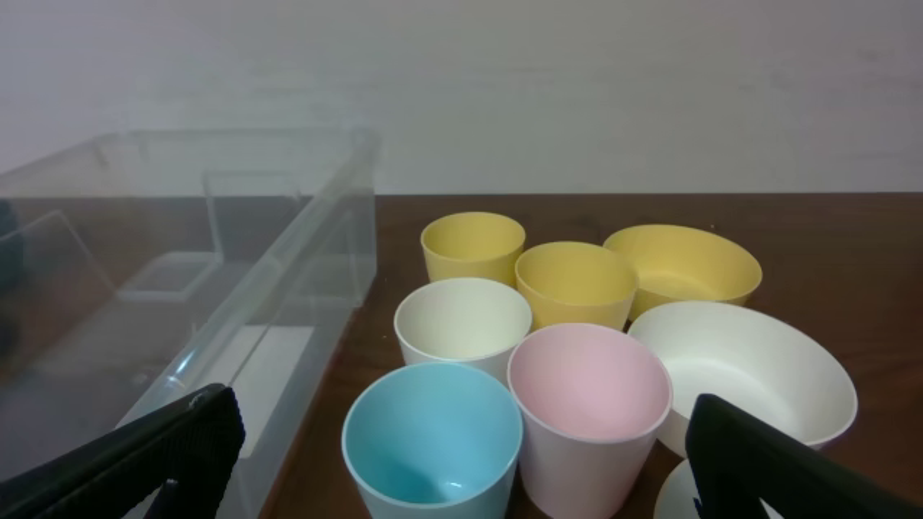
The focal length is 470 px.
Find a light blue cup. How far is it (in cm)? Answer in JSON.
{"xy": [434, 418], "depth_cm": 24.4}
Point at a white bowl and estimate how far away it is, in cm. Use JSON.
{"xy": [736, 355], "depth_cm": 32.2}
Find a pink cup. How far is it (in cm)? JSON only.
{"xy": [592, 389], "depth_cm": 26.1}
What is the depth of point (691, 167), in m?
0.583
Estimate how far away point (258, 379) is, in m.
0.236
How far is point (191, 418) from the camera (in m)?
0.075
